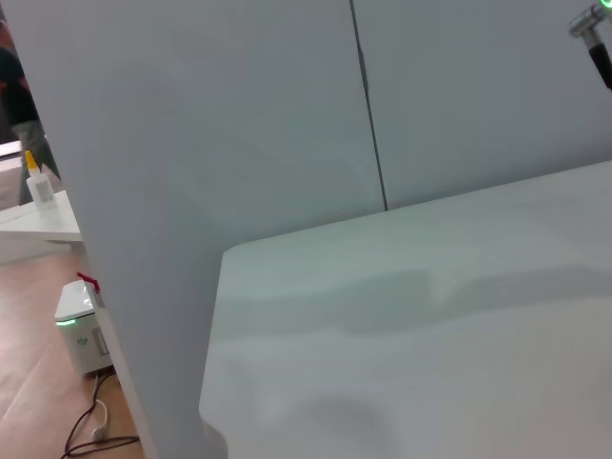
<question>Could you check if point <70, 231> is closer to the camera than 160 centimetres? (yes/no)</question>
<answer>Yes</answer>
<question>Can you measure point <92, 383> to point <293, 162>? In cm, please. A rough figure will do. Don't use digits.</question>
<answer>One hundred fifty-five centimetres</answer>
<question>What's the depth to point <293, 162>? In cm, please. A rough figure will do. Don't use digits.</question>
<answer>Seventy-eight centimetres</answer>
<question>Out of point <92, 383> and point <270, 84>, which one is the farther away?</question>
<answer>Point <92, 383></answer>
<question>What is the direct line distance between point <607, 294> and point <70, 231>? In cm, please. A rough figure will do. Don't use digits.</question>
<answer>Eighty-three centimetres</answer>
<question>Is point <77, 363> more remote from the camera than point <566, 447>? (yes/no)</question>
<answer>Yes</answer>
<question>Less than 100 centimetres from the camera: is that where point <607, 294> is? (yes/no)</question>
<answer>Yes</answer>
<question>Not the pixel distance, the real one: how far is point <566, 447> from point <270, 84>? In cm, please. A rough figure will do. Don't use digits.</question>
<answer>Fifty-two centimetres</answer>
